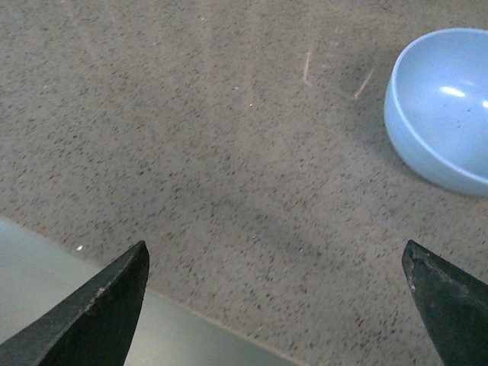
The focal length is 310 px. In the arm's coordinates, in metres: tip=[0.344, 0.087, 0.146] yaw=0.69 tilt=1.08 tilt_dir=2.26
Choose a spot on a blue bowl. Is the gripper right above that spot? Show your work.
Blue bowl: pixel (436, 102)
Going straight down, the gripper lands at: (253, 312)
Gap right in the picture ≈ 0.163 m
Gap up in the picture ≈ 0.172 m
Picture right, in the arm's axes = (cos(yaw), sin(yaw)) = (cos(0.69), sin(0.69)) = (0.771, 0.637)
Picture up, in the arm's axes = (-sin(yaw), cos(yaw)) = (-0.637, 0.771)
Move = gap right × picture right + gap up × picture up = 0.163 × (0.771, 0.637) + 0.172 × (-0.637, 0.771) = (0.016, 0.236) m
Goal = tip + move = (0.344, 0.087) + (0.016, 0.236) = (0.360, 0.323) m
Distance to move = √(0.016² + 0.236²) = 0.237 m
Lined up (within 0.02 m)? 0.237 ≥ 0.02, so no
